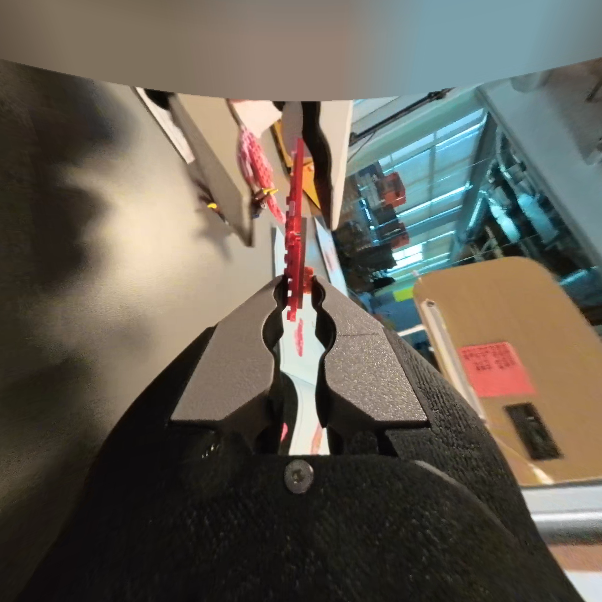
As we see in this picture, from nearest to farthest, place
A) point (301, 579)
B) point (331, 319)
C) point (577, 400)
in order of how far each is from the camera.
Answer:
point (301, 579) < point (331, 319) < point (577, 400)

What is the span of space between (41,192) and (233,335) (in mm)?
103

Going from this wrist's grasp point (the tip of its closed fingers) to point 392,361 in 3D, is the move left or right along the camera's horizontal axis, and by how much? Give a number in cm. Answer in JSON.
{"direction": "right", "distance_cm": 3.0}

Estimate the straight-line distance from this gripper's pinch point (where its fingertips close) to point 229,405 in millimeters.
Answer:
97

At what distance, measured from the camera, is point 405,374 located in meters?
0.076

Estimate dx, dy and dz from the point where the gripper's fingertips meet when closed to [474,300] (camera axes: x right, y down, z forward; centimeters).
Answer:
(31.2, 1.2, 30.1)

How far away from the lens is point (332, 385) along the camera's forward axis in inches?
2.87

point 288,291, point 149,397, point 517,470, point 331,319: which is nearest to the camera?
point 149,397

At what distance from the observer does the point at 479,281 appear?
0.470 metres

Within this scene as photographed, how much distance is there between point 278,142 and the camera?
49.6 cm

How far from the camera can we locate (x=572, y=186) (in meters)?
2.319

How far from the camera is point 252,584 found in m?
0.038

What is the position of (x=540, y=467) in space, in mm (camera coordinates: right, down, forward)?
(316, 219, 333)

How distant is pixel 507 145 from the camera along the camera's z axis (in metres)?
3.208

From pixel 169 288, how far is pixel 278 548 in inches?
5.52

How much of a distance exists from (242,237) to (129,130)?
11.8cm

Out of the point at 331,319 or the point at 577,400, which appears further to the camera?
the point at 577,400

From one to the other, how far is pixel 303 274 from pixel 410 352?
6.6 centimetres

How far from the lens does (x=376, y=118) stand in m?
3.205

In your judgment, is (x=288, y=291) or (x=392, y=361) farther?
(x=288, y=291)

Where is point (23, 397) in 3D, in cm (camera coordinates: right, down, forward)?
(-9.1, 3.2, 8.3)

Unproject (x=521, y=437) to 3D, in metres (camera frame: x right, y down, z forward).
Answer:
(0.306, 0.190, 0.351)

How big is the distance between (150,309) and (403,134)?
4.100 m

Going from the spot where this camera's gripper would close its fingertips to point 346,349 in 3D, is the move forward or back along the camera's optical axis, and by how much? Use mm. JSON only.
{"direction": "back", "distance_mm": 68}

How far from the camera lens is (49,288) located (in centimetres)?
9.8

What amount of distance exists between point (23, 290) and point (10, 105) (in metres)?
0.082

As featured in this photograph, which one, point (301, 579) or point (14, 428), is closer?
point (301, 579)
